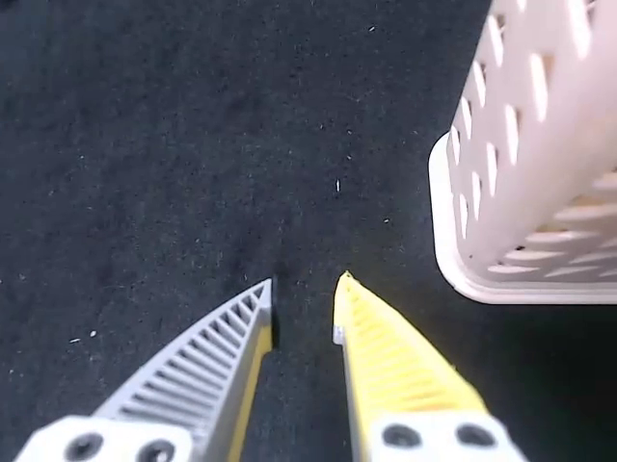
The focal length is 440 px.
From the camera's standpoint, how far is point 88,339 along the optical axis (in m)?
0.169

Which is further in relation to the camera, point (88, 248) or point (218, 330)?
point (88, 248)

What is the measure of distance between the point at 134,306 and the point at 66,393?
38 millimetres

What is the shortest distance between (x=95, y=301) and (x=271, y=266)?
7.1cm

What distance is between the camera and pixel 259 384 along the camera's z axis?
0.514ft

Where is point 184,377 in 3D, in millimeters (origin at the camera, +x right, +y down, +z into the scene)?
(-24, 32, 92)

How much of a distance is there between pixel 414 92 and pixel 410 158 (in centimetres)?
3.3

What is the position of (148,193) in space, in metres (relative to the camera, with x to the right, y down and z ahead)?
(-0.064, -0.014, 0.189)

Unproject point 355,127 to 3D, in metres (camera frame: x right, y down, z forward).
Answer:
(0.025, -0.043, 0.190)

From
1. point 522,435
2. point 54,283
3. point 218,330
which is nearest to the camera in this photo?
point 218,330

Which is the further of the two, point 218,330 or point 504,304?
point 504,304

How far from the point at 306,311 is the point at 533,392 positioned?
0.265 feet

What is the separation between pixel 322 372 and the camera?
6.13 inches

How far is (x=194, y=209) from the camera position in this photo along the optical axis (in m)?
0.184

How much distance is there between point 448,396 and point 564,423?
84mm

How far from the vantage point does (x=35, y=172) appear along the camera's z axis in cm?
19.9

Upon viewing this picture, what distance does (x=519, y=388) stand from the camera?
147 millimetres

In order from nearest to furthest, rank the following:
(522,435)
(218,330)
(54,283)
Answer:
1. (218,330)
2. (522,435)
3. (54,283)

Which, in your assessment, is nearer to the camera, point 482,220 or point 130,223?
point 482,220

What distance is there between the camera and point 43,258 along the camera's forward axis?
7.21 inches

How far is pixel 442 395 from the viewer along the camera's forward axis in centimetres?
8.9

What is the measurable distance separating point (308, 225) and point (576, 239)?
9.8 centimetres

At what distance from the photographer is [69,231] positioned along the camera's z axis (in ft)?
0.611
